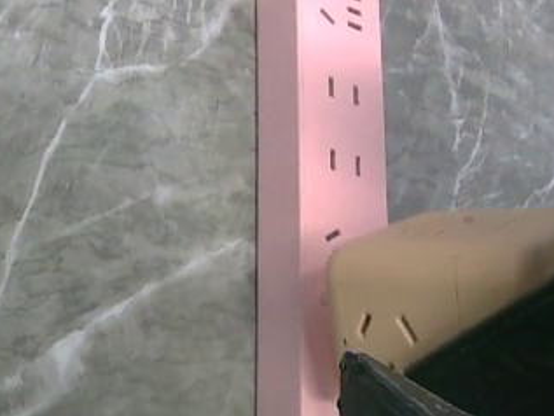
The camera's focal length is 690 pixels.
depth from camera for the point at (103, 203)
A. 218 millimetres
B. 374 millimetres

A. 218 millimetres

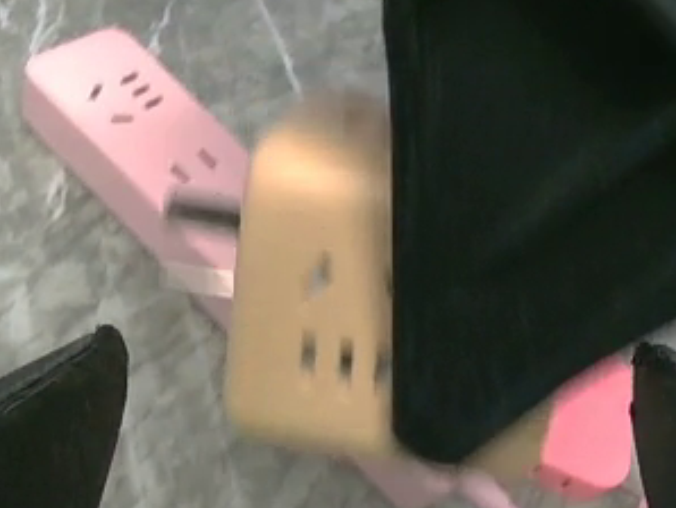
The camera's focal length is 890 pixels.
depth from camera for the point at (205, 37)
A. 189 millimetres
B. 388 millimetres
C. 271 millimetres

B. 388 millimetres

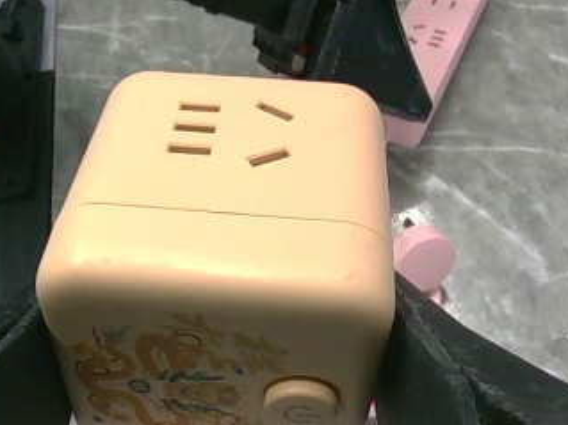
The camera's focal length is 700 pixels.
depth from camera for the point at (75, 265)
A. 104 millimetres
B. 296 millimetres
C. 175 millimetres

A. 104 millimetres

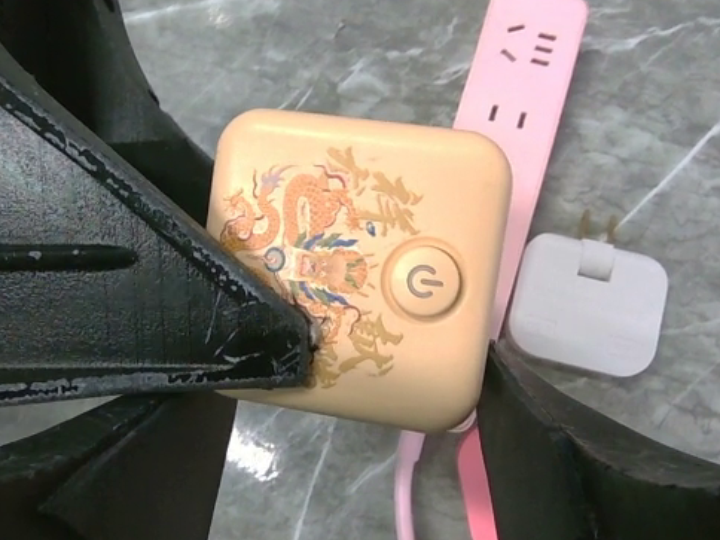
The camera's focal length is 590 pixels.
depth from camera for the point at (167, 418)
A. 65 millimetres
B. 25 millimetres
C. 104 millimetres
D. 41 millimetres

C. 104 millimetres

